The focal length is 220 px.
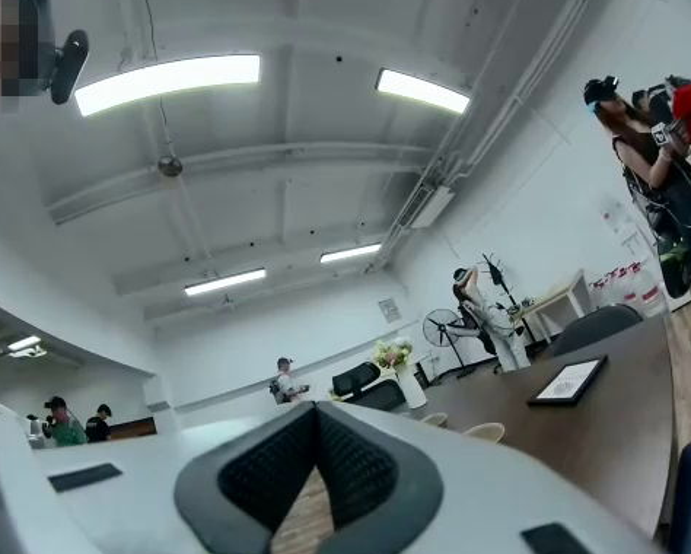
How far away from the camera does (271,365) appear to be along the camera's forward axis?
363.1 cm

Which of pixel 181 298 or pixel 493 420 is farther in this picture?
pixel 181 298

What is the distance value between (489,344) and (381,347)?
2828mm

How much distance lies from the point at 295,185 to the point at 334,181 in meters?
0.591

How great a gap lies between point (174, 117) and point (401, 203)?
377.5 cm

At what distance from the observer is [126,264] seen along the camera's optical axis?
223.3 cm

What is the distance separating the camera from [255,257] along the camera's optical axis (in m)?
3.288

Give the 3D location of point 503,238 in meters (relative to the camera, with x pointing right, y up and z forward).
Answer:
(2.426, 0.613, 3.052)

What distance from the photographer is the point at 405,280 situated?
5.249 metres

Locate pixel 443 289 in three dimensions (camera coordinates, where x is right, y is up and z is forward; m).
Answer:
(1.967, -0.231, 4.267)

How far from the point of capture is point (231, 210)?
2.639 m

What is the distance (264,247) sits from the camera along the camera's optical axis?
3410 millimetres

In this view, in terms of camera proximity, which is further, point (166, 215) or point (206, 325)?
point (206, 325)

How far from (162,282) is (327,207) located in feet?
9.098

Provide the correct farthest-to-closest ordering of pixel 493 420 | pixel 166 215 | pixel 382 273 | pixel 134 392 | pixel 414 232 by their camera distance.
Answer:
pixel 382 273 > pixel 414 232 > pixel 134 392 > pixel 166 215 > pixel 493 420

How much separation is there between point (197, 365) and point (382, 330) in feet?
12.184

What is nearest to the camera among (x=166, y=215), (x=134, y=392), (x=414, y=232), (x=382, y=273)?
(x=166, y=215)

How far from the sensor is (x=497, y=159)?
9.233 feet

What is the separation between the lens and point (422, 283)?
477.9 cm

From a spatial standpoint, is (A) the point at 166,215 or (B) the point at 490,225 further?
(B) the point at 490,225

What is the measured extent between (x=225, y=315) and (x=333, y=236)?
2.532 metres

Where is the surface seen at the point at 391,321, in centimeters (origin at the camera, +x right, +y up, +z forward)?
(102.5, -97.7, 480.3)

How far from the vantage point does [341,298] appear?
4.720 metres
